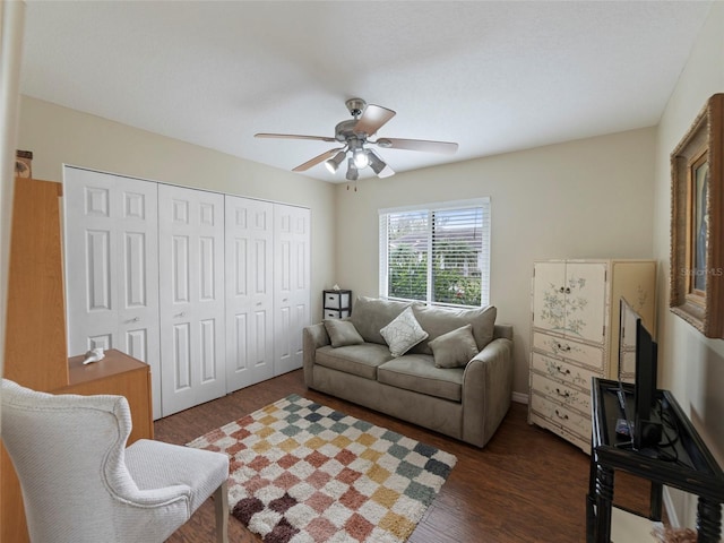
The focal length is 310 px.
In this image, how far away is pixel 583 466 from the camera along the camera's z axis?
2172 millimetres

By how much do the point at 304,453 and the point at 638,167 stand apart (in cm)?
357

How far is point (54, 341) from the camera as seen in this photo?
4.96 ft

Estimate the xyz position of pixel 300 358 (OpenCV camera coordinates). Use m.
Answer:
(-0.84, 1.18, 4.18)

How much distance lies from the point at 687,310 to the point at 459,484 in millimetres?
1594

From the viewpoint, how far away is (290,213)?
3982mm

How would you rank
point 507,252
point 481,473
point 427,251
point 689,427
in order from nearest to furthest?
point 689,427 → point 481,473 → point 507,252 → point 427,251

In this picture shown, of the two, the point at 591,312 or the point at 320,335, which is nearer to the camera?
the point at 591,312

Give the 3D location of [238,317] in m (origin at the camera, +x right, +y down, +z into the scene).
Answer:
(-1.40, 0.52, 3.46)

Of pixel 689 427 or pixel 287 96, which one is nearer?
pixel 689 427

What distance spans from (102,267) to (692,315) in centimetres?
369

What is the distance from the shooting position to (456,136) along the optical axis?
2785 millimetres

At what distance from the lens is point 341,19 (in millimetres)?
1447

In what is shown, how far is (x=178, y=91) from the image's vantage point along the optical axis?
2074 mm

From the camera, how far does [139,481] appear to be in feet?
4.40

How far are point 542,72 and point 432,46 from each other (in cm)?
74

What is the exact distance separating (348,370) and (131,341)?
195 centimetres

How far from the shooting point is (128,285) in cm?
263

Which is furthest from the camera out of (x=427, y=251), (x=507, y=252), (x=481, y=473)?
(x=427, y=251)

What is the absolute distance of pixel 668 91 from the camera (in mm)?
2020

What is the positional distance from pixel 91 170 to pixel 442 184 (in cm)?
335

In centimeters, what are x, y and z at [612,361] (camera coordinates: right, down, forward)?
(179, 64, 219)
